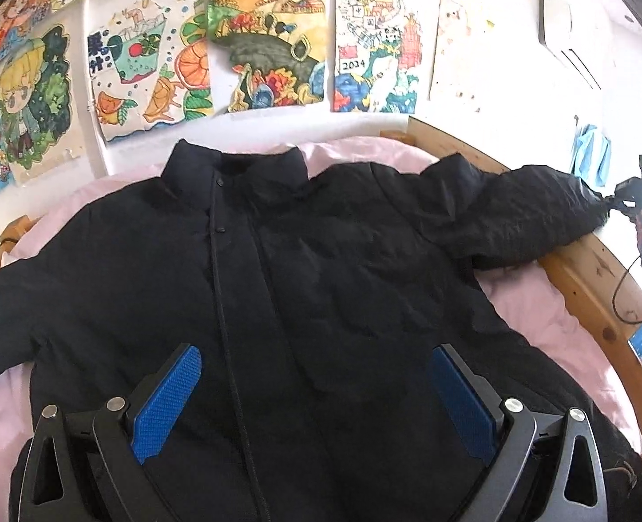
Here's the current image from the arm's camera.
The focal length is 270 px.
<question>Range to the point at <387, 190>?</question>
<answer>That's 37.0 centimeters.</answer>
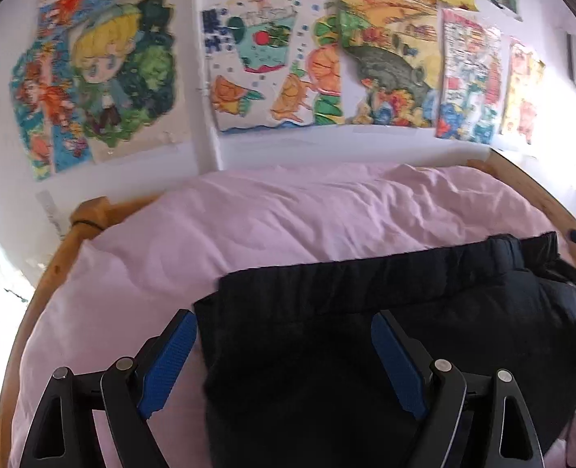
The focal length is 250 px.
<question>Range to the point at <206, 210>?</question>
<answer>That's 37.0 centimeters.</answer>
